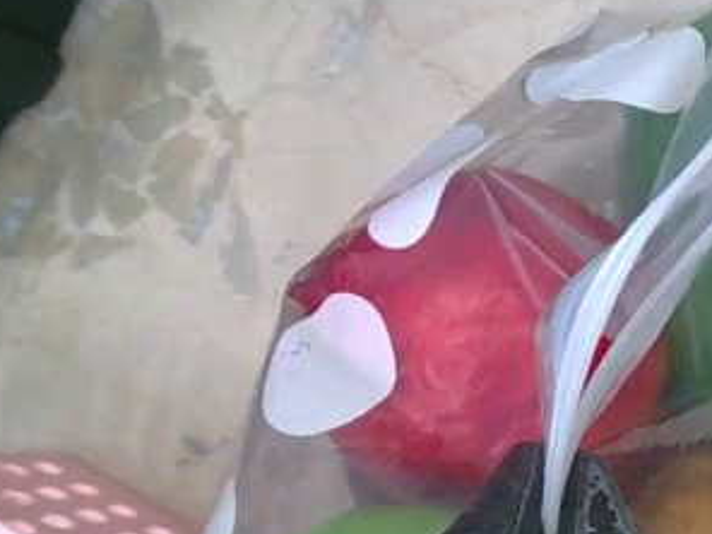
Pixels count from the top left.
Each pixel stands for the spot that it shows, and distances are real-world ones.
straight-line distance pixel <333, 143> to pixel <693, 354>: 214 millimetres
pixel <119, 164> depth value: 392 millimetres
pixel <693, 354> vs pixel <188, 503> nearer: pixel <693, 354>
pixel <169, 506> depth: 372 millimetres
